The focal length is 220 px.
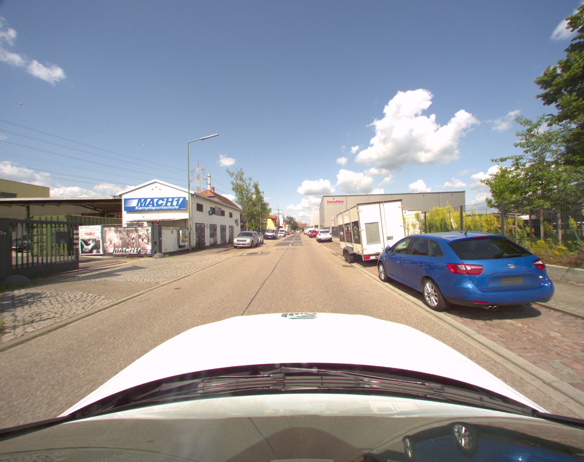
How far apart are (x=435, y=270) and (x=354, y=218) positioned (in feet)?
18.8

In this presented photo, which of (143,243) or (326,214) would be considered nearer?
(143,243)

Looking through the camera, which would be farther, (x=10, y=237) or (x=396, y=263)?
(x=10, y=237)

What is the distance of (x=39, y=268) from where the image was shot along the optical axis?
7501mm

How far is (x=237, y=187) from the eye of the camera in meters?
38.3

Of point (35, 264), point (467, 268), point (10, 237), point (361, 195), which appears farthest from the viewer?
point (361, 195)

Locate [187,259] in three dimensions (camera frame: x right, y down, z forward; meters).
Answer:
(-6.42, 1.75, 12.86)

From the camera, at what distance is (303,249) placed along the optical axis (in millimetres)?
19004

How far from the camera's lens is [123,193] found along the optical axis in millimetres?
17388

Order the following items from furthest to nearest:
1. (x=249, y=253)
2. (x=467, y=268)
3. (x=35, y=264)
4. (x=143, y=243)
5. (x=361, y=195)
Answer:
(x=361, y=195) > (x=249, y=253) > (x=143, y=243) > (x=35, y=264) > (x=467, y=268)

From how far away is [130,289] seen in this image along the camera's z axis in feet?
21.4

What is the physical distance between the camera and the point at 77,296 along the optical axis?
5.70 metres

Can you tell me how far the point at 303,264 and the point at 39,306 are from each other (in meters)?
8.26

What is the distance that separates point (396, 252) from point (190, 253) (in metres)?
14.8

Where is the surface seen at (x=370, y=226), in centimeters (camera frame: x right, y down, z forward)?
(313, -12, 918)

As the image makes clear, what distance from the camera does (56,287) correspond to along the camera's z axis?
6438 millimetres

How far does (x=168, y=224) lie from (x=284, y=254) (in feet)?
32.8

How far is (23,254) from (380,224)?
497 inches

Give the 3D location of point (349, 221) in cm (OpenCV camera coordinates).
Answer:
(254, -38, 1033)

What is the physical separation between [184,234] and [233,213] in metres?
12.9

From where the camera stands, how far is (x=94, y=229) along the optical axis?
13690 mm

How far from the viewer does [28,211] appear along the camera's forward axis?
1961cm
